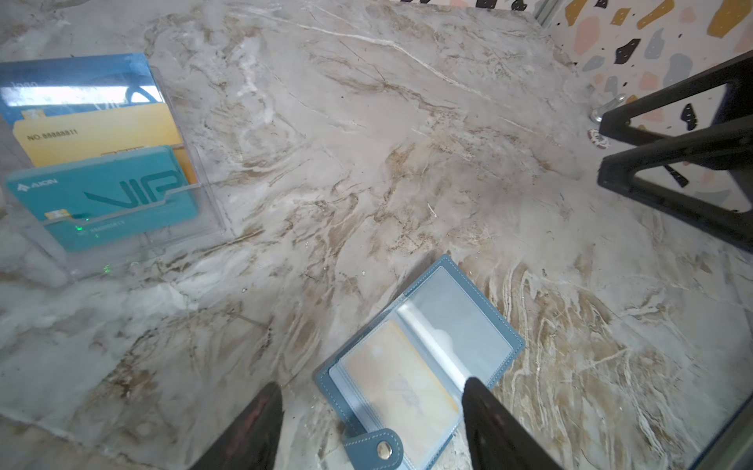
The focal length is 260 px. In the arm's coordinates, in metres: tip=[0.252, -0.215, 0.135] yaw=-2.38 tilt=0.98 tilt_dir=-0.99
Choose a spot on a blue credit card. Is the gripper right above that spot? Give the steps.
Blue credit card: at (98, 199)
Going straight down, the gripper lands at: (331, 394)
Gap right in the image ~ -0.167 m
Gap up in the image ~ 0.108 m
Image right, in the arm's axes = (cos(yaw), sin(yaw)) = (cos(-2.38), sin(-2.38)) = (-0.724, -0.690)
Image up, in the arm's axes = (-sin(yaw), cos(yaw)) = (0.690, -0.724)
Move = gap right * image right + gap up * image up = -0.167 * (-0.724, -0.690) + 0.108 * (0.690, -0.724) = (0.195, 0.037) m
Target = tip + move = (0.252, -0.215) + (0.195, 0.037) = (0.447, -0.178) m
Length of the move = sqrt(0.195**2 + 0.037**2) = 0.198 m
Lined up (within 0.02 m)? 0.198 >= 0.02, so no
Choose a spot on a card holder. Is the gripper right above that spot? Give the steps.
Card holder: at (440, 338)
Going straight down, the gripper lands at: (331, 394)
Gap right in the image ~ 0.090 m
Gap up in the image ~ 0.040 m
Image right, in the arm's axes = (cos(yaw), sin(yaw)) = (cos(-2.38), sin(-2.38)) = (-0.724, -0.690)
Image up, in the arm's axes = (-sin(yaw), cos(yaw)) = (0.690, -0.724)
Move = gap right * image right + gap up * image up = 0.090 * (-0.724, -0.690) + 0.040 * (0.690, -0.724) = (-0.038, -0.091) m
Target = tip + move = (0.252, -0.215) + (-0.038, -0.091) = (0.214, -0.306) m
Length of the move = sqrt((-0.038)**2 + (-0.091)**2) = 0.099 m
Lined up (within 0.02 m)? 0.099 >= 0.02, so no
